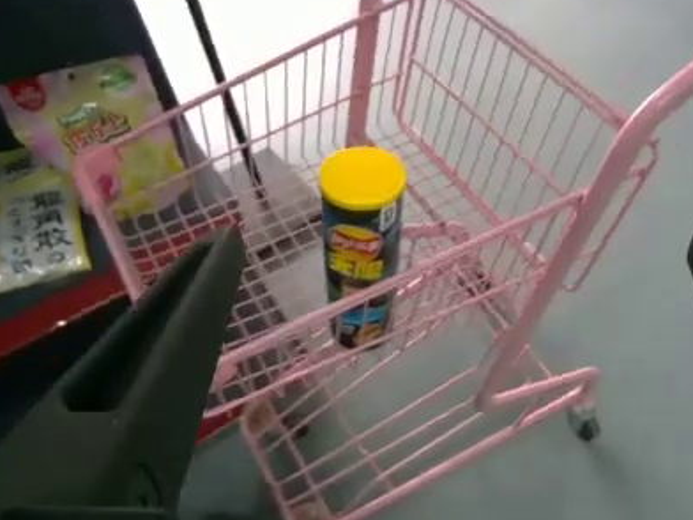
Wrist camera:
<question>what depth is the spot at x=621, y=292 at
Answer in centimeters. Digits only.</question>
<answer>125.2</answer>
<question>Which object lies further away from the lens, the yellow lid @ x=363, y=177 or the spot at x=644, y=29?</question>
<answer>spot at x=644, y=29</answer>
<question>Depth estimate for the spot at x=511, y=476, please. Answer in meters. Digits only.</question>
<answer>1.051</answer>
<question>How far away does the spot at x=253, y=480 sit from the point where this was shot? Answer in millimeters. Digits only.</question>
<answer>1087</answer>
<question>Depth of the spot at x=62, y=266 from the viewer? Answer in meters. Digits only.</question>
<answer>0.802</answer>
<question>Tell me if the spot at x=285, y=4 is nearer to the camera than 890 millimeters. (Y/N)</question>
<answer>N</answer>
